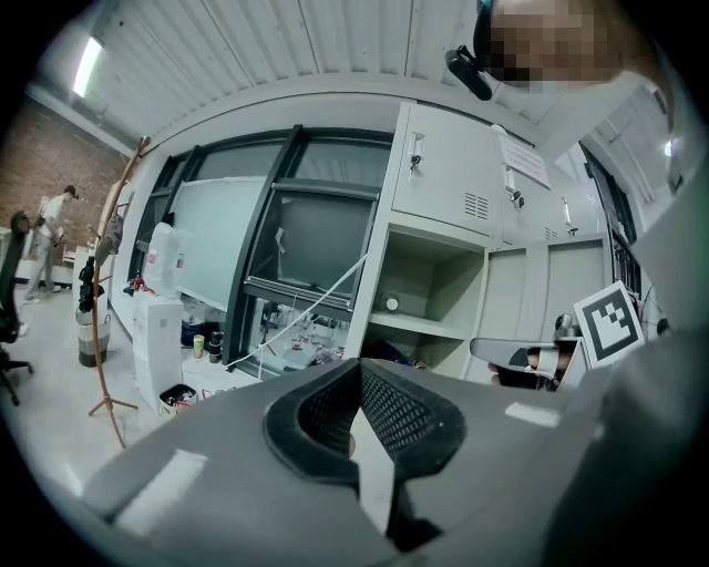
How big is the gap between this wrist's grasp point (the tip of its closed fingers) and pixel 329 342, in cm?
146.2

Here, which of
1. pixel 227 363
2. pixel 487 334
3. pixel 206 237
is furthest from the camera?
pixel 206 237

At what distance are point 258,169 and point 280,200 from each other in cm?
55.9

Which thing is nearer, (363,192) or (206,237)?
(363,192)

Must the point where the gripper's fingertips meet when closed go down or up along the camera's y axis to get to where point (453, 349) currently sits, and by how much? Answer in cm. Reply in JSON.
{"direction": "down", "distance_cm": 13.3}

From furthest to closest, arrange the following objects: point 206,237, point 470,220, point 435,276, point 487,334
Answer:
1. point 206,237
2. point 435,276
3. point 470,220
4. point 487,334

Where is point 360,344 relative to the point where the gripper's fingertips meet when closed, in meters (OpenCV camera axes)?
(0.001, 0.079, 0.220)

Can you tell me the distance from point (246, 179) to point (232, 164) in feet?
1.650

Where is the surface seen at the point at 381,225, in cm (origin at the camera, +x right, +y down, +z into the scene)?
(5.4, -11.9, 34.6)

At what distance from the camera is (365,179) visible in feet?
4.051

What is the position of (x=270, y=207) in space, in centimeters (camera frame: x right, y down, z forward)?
(-65.3, -56.0, 114.1)

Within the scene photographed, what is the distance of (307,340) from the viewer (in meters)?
1.544

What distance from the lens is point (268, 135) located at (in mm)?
1268

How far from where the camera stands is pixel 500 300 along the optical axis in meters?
0.279

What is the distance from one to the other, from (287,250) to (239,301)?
0.542m

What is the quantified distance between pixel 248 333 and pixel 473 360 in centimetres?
151.5

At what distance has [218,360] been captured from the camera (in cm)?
102.5

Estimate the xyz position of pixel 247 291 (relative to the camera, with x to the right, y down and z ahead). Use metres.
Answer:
(-0.780, 0.080, 1.078)

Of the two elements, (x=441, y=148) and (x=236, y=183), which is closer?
(x=441, y=148)

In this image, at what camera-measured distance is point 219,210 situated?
1249 millimetres

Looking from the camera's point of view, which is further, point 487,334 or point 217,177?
point 217,177

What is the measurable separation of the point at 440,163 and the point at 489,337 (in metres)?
0.423

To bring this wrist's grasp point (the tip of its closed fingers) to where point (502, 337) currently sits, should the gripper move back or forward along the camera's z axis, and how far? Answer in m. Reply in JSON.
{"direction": "forward", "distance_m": 0.143}

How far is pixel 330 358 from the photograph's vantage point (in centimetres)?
130.1

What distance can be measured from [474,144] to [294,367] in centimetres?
180.0

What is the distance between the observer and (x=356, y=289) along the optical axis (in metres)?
1.072

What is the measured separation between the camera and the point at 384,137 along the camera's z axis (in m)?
1.161
